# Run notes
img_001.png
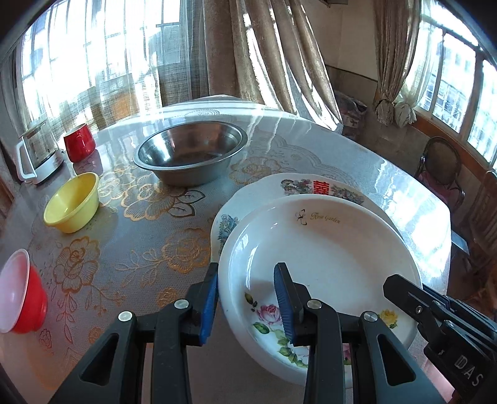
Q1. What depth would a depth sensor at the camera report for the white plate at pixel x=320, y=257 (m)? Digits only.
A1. 0.144

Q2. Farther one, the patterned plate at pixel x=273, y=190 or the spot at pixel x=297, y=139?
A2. spot at pixel x=297, y=139

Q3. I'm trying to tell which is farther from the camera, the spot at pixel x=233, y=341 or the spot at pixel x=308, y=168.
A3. spot at pixel x=308, y=168

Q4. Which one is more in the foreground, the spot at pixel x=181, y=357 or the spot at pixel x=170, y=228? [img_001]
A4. spot at pixel x=181, y=357

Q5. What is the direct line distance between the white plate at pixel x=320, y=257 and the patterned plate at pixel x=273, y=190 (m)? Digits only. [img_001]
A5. 0.094

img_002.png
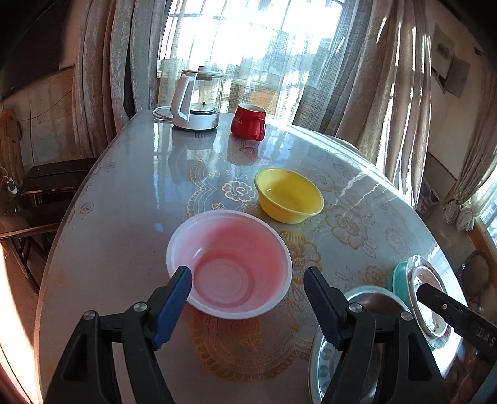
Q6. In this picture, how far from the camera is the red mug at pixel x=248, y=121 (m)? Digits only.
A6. 0.445

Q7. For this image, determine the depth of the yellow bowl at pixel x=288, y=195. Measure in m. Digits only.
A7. 0.336

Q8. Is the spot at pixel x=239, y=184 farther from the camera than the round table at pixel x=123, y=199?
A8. Yep

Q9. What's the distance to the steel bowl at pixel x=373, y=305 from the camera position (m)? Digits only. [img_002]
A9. 0.170

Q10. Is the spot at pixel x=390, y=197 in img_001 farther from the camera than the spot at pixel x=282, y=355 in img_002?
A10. Yep

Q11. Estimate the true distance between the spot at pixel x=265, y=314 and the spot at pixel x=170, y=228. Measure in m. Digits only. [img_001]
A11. 0.154

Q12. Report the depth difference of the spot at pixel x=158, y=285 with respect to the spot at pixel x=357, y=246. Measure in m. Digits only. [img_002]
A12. -0.117

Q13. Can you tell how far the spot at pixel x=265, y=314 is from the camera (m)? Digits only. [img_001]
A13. 0.108

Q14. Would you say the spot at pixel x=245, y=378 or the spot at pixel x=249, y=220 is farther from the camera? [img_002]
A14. spot at pixel x=249, y=220

